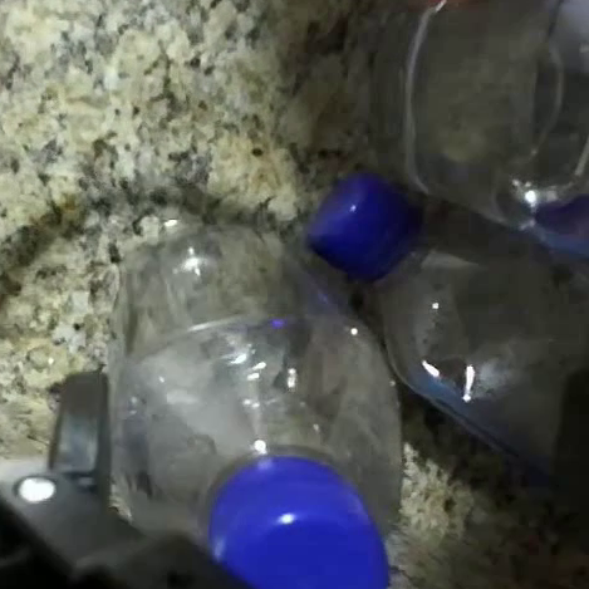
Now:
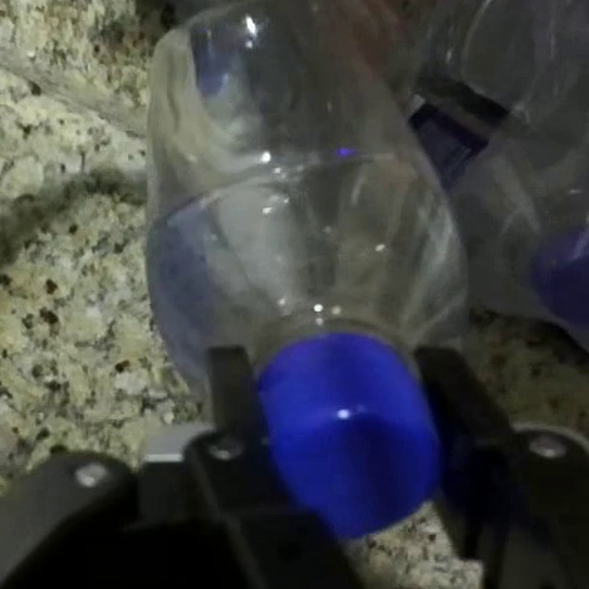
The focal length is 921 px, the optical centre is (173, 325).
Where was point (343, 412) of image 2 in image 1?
moved
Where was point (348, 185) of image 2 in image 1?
moved
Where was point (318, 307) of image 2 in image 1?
moved
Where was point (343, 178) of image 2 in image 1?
moved
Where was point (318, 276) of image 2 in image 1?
moved
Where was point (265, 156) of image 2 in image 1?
moved
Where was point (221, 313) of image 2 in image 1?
moved
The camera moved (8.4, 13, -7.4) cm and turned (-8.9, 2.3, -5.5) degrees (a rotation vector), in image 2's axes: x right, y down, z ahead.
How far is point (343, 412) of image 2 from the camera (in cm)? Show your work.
In image 1: it moved, so can't triangulate
Depth by eye: about 13.8 cm
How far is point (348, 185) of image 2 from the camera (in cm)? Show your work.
In image 1: it moved, so can't triangulate
Depth by eye: about 17.8 cm
